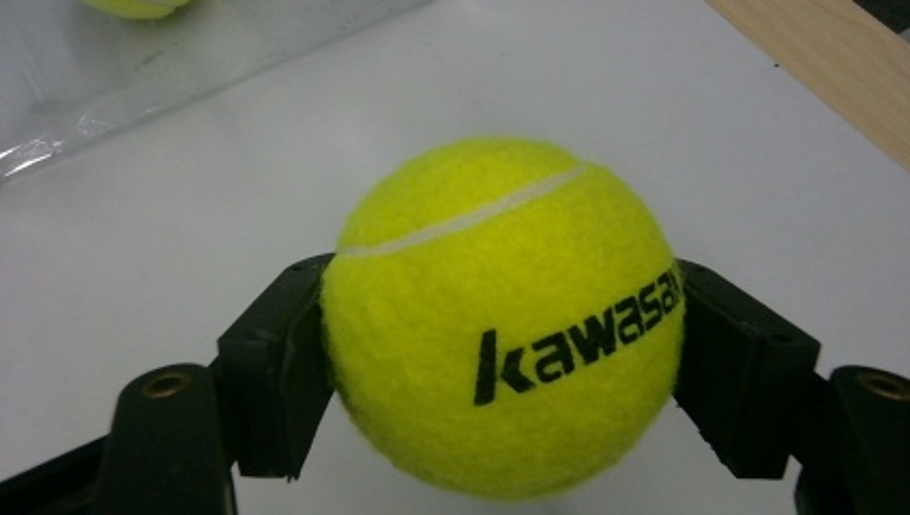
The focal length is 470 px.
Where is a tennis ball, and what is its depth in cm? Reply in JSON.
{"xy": [503, 301], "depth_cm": 6.6}
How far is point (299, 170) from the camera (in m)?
0.204
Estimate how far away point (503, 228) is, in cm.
6.8
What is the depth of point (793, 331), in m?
0.071
